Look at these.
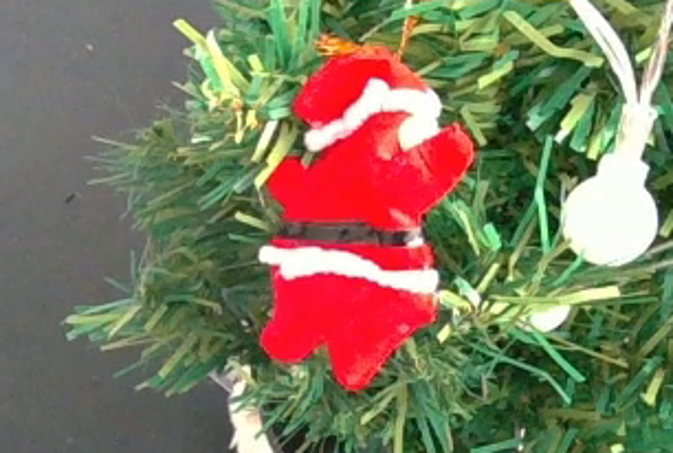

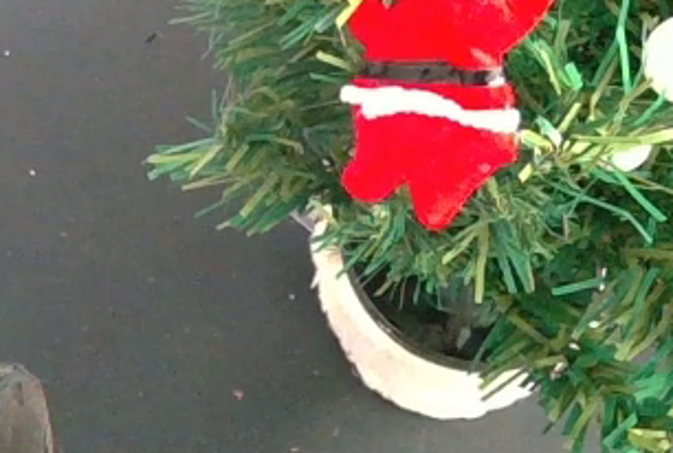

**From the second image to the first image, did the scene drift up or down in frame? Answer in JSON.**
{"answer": "down"}

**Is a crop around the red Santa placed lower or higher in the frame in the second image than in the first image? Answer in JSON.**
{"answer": "higher"}

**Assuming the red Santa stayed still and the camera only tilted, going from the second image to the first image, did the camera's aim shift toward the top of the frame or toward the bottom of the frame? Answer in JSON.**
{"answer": "toward the top of the frame"}

